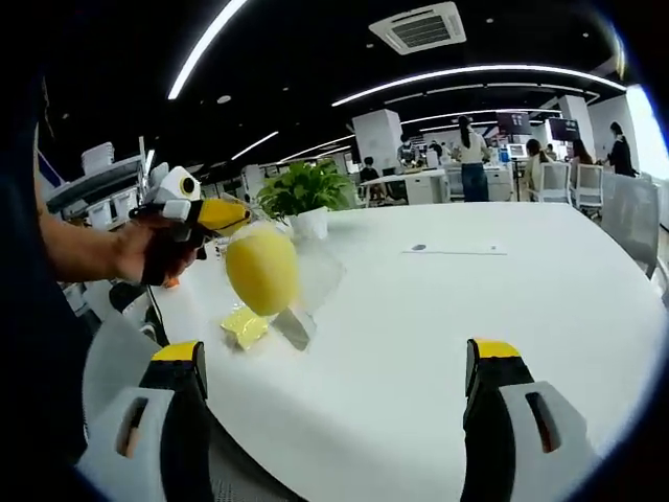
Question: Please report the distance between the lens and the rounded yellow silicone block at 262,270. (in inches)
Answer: 6.8 in

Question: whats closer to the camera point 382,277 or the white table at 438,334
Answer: The white table at 438,334

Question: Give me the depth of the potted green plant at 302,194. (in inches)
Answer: 29.4 in

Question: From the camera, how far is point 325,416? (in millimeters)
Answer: 200 mm

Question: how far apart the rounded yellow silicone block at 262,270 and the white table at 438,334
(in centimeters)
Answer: 26.3 cm

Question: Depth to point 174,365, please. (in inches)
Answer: 2.7 in

